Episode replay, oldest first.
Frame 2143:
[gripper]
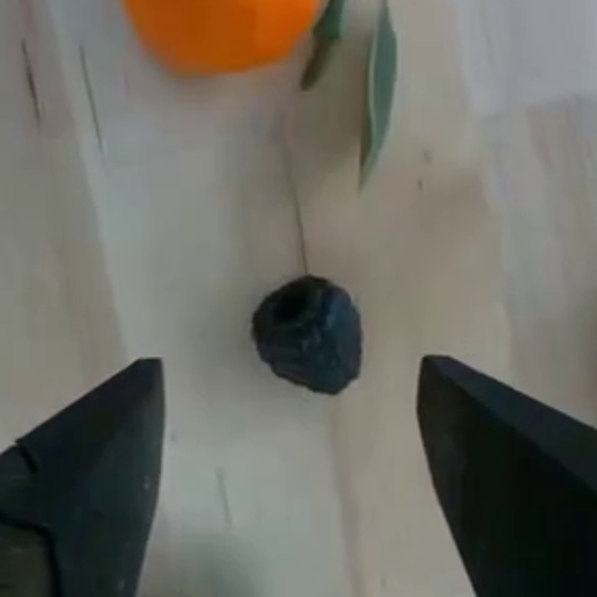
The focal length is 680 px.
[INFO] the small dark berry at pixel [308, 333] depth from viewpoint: 14 centimetres
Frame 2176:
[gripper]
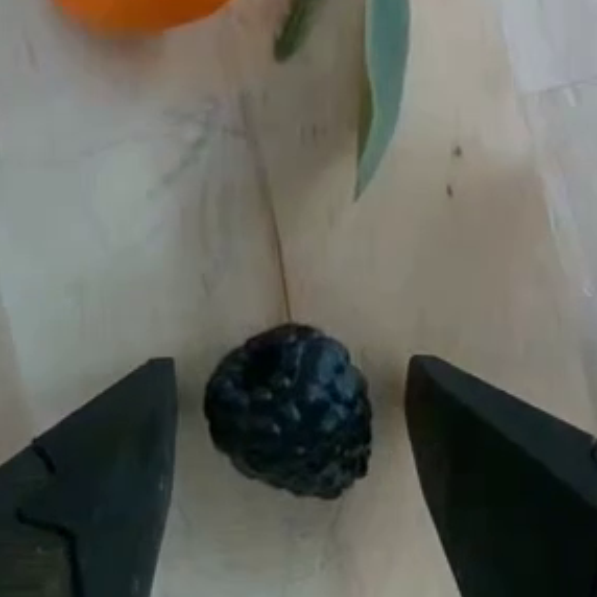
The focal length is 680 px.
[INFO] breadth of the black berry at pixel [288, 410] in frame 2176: 2 centimetres
